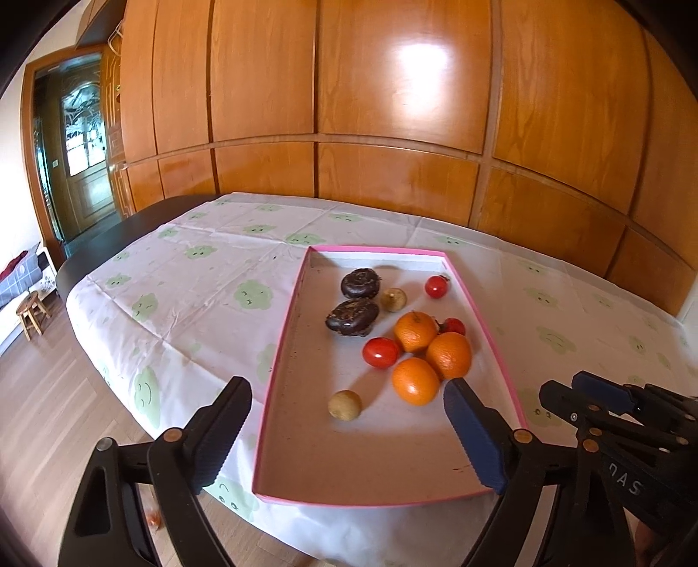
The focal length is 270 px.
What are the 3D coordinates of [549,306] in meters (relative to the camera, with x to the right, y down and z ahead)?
(0.310, 0.004, 0.326)

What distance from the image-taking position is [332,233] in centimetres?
45.1

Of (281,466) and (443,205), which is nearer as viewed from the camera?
(281,466)

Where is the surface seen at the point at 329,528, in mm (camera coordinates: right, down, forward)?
(-12, 153, 135)

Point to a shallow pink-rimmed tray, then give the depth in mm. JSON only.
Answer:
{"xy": [278, 345], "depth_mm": 211}

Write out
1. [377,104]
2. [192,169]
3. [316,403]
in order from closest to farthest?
[316,403] < [377,104] < [192,169]

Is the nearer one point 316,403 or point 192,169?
point 316,403

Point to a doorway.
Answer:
(78,152)

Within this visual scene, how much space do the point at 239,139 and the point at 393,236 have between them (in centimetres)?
54.7

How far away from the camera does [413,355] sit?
241mm

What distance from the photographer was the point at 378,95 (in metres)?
0.435

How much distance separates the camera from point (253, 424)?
186mm

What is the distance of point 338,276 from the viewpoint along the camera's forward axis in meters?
0.346

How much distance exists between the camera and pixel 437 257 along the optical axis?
0.350 meters

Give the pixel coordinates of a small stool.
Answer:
(30, 311)

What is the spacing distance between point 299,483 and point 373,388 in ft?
0.325

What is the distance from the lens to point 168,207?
0.664 meters

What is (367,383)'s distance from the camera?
220mm

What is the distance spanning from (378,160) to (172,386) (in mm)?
560
